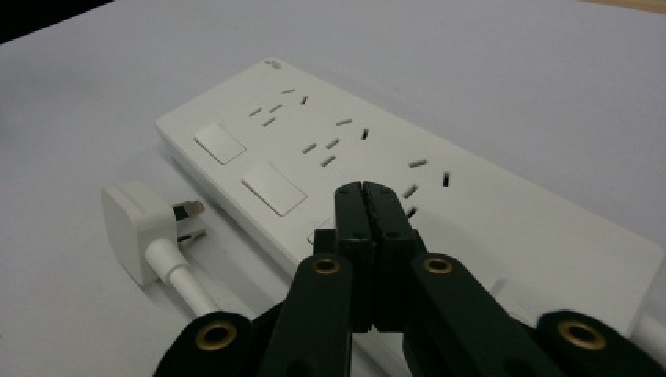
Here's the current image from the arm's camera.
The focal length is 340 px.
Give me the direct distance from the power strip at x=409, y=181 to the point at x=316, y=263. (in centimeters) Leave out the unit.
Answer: 7.5
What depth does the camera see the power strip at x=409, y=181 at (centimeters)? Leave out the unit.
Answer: 13.6
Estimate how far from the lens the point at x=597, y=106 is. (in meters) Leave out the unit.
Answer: 0.188
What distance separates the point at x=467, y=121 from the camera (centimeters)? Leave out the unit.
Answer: 19.1
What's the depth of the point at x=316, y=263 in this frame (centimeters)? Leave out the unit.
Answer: 7.2
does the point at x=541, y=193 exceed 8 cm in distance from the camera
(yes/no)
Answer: Yes.
